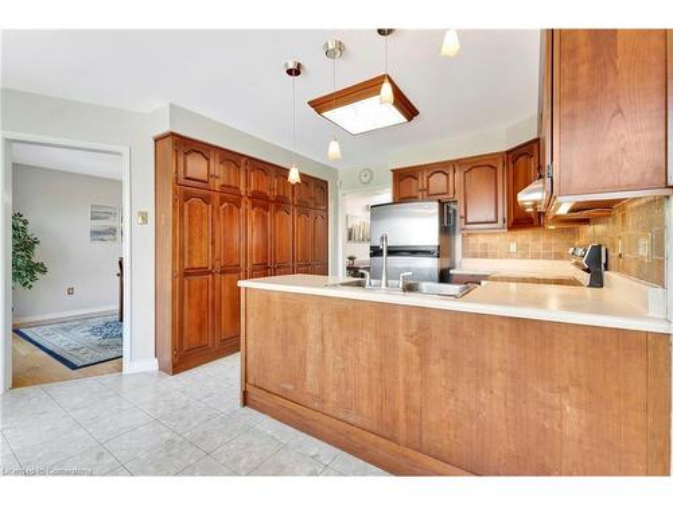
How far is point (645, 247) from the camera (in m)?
1.191
